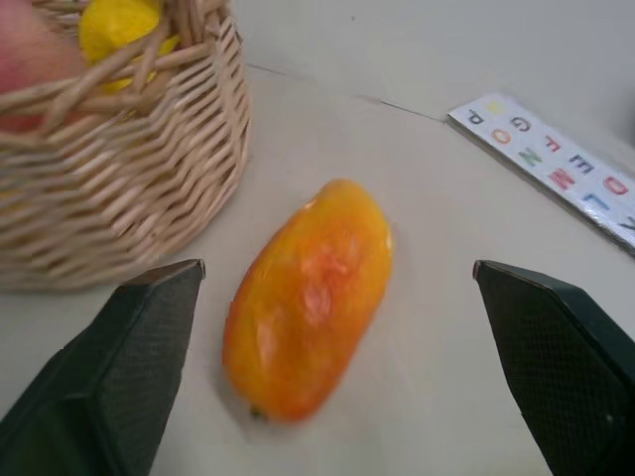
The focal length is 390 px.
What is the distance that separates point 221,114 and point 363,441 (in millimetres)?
162

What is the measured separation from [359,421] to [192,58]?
16.7 cm

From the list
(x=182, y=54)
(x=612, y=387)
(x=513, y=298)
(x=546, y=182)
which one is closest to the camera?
(x=612, y=387)

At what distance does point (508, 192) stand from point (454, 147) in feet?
0.17

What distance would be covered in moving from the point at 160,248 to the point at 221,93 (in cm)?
8.5

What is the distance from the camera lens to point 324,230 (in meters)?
0.18

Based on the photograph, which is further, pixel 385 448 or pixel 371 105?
pixel 371 105

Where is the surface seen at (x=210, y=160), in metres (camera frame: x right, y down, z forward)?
(-0.050, -0.038, 0.194)

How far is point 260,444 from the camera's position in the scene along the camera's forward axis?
163 mm

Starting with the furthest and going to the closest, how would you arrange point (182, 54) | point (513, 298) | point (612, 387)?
point (182, 54) > point (513, 298) > point (612, 387)

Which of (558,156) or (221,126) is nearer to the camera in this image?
(221,126)

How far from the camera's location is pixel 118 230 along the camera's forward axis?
0.17 m

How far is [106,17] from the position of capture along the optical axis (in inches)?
7.47

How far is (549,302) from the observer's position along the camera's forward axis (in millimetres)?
72

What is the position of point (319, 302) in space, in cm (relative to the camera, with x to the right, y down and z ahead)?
(0.4, 2.7, 16.4)

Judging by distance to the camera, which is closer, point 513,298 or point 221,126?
point 513,298

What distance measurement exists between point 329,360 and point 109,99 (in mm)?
128

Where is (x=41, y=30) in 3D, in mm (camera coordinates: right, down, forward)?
(-125, -96, 179)

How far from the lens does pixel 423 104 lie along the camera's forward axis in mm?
310

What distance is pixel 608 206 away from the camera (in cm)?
25.6

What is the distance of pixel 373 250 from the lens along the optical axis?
0.18 m

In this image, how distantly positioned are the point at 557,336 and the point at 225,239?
7.07 inches

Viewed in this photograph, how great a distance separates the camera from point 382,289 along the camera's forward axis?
0.18 metres
